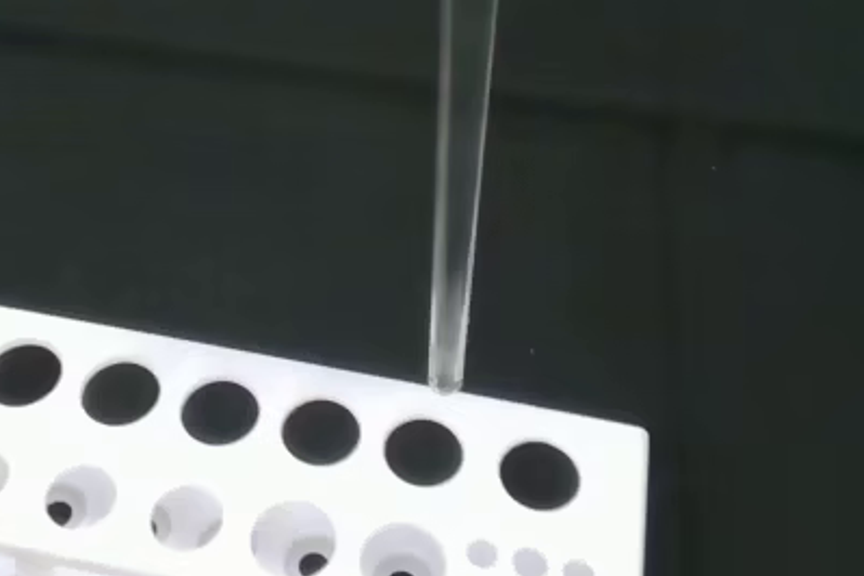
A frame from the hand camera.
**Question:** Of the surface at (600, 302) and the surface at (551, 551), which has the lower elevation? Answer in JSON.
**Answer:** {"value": "surface at (600, 302)"}

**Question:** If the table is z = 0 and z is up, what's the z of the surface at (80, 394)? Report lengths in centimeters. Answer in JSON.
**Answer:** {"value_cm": 8.6}

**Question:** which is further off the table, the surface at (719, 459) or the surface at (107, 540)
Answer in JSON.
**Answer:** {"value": "surface at (107, 540)"}

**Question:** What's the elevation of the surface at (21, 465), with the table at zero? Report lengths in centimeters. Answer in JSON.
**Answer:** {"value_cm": 8.6}

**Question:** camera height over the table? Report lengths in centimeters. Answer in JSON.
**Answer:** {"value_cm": 41.1}

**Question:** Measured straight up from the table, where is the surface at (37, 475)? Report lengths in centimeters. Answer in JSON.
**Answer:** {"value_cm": 8.6}

